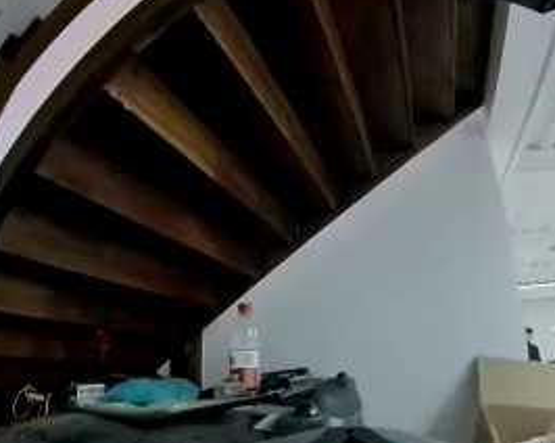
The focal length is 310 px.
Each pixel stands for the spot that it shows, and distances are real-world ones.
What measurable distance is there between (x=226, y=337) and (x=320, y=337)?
60.1 cm

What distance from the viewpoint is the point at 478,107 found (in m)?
1.53

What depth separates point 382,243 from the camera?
1.51 metres

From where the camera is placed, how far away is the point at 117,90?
74.1cm

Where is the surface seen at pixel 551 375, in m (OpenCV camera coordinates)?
(1.216, 0.665, 0.961)

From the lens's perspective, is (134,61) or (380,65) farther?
(380,65)

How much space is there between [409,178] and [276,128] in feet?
2.83

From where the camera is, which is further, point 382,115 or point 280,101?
point 382,115

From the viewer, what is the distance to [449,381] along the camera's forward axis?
1178 millimetres

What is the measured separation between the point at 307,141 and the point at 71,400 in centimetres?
114.4

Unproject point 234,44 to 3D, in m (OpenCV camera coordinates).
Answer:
(-0.126, -0.475, 0.830)

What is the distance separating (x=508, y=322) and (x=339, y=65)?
1339 millimetres

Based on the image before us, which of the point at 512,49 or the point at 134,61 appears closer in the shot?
the point at 134,61

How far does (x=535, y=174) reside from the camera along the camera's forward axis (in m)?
1.99

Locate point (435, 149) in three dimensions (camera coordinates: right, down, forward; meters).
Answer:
(0.844, -0.422, 1.590)

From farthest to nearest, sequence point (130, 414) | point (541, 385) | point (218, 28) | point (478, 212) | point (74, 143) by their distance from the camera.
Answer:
1. point (478, 212)
2. point (541, 385)
3. point (74, 143)
4. point (218, 28)
5. point (130, 414)

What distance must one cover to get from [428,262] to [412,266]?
87 mm

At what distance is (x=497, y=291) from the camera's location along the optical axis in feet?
4.09

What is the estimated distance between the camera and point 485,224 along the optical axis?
4.512 feet

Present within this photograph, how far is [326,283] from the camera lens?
61.16 inches

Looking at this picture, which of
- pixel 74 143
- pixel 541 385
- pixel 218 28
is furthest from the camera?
pixel 541 385

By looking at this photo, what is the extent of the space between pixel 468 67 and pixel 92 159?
166.8 centimetres

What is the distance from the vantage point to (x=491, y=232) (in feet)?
4.44
